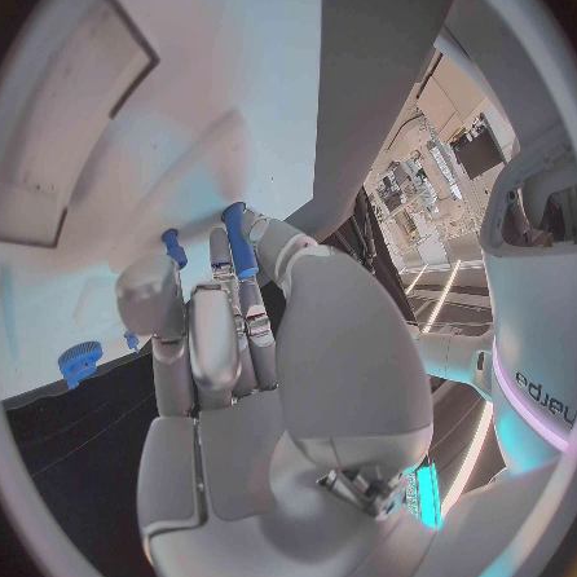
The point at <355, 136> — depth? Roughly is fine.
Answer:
Roughly 15cm from the viewpoint.
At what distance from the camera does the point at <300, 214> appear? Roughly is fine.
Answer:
About 24cm.
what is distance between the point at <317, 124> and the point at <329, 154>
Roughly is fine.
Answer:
Roughly 5cm in a straight line.
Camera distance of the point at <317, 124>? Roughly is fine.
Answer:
I'd estimate 11cm.
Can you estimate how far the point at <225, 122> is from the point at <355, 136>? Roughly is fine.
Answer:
Estimated: 14cm.
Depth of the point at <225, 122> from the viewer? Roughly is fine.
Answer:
Roughly 7cm from the viewpoint.
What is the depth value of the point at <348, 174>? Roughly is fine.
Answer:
22cm.
